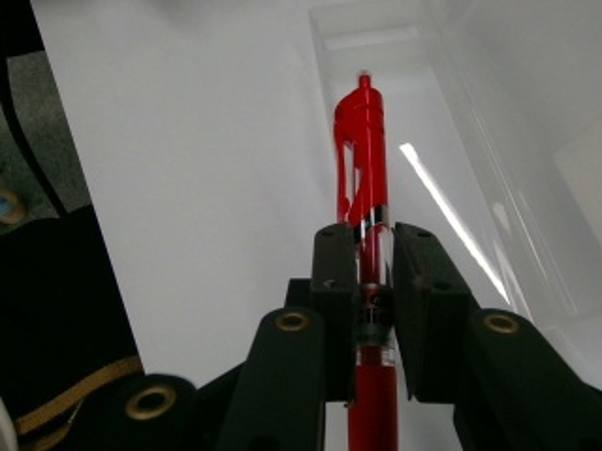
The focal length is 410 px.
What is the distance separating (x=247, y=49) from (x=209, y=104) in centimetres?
5.2

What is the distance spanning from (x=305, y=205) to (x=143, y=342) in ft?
0.31

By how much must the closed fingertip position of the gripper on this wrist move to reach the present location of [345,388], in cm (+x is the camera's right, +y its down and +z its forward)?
(-0.9, 2.3, -3.7)

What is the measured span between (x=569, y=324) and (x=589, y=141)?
103 millimetres

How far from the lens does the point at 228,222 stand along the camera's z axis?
205 mm

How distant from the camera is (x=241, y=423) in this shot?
0.159ft

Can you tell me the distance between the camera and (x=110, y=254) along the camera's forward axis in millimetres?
203

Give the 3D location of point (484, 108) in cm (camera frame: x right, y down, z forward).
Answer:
(10.3, -6.6, 22.2)

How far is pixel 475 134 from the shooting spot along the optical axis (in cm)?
21.3

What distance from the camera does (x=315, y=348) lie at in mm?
62

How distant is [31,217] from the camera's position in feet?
3.66

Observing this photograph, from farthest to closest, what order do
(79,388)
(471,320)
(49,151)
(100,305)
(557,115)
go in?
(49,151)
(100,305)
(79,388)
(557,115)
(471,320)

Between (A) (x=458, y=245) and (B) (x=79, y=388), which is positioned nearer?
(A) (x=458, y=245)

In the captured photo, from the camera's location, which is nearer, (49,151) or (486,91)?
(486,91)

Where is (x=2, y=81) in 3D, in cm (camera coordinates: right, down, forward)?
(-30.2, -14.7, 43.6)

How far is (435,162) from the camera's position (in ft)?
0.68

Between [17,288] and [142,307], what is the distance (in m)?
0.16

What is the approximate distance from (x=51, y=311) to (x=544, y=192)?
1.009 feet

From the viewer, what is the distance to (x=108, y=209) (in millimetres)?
217

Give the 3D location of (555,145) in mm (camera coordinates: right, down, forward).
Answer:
(133, -42, 203)

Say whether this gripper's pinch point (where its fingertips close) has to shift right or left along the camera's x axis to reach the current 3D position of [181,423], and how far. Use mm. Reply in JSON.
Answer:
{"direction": "left", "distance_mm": 32}

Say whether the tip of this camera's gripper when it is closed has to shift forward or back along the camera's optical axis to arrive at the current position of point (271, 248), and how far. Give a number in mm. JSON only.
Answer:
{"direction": "forward", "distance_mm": 83}

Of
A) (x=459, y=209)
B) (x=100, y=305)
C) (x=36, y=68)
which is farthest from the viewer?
(x=36, y=68)

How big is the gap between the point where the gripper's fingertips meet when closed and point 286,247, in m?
0.09

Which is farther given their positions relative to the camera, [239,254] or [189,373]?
[239,254]

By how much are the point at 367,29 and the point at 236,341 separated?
0.704 feet

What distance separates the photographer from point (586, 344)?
0.15 meters
